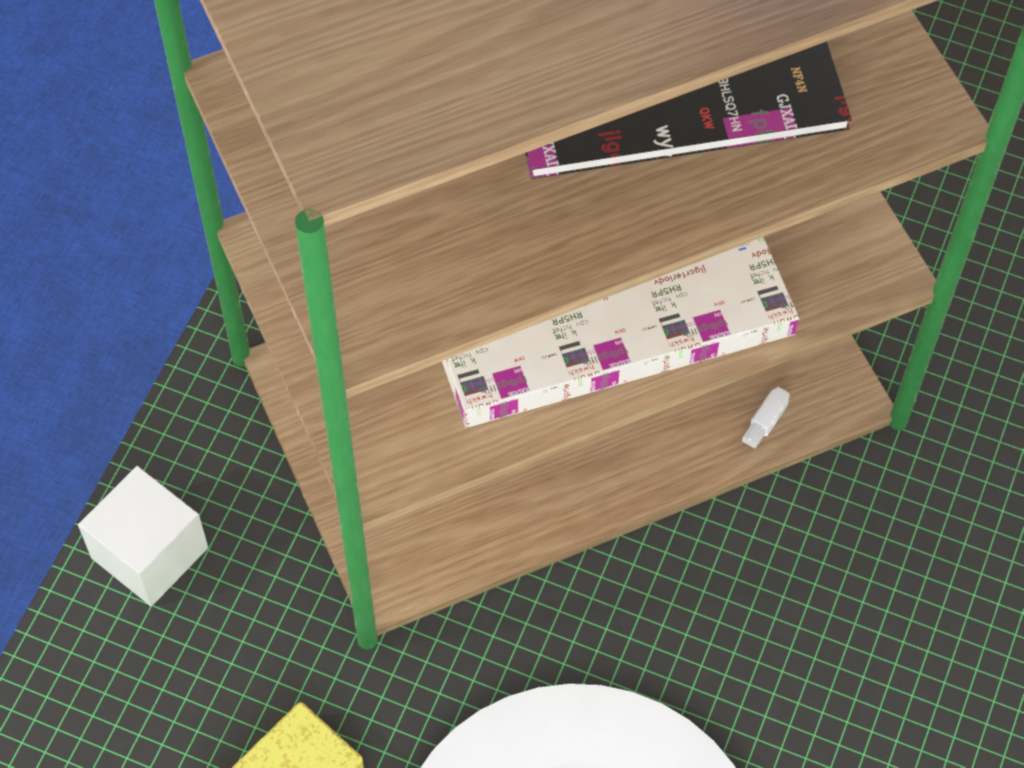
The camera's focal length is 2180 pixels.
- Estimate the camera's range to the plug at (766, 416). Use metres. Round it. Just the number.
= 1.6
- Give me the range from the camera to the cube at (143, 535). Use metres. Round it. Just the number.
= 1.5
- Which is the more distant of the spot at (33, 678) and the spot at (51, 547)?
= spot at (51, 547)
